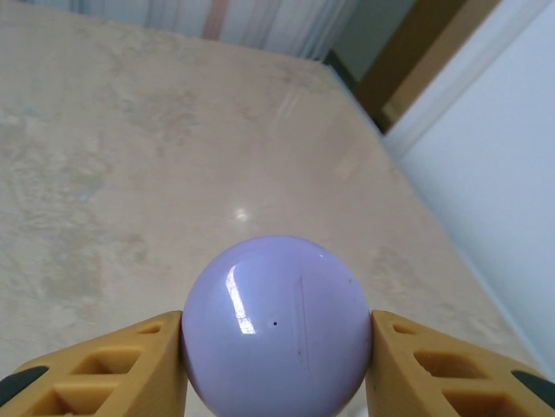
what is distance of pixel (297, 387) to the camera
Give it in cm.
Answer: 7.6 cm
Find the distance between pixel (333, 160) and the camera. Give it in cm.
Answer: 54.0 cm
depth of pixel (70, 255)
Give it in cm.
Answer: 28.8 cm
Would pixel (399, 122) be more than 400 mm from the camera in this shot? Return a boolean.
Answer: True
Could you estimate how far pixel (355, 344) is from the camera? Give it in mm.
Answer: 81 mm
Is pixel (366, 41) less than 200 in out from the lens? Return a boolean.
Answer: True
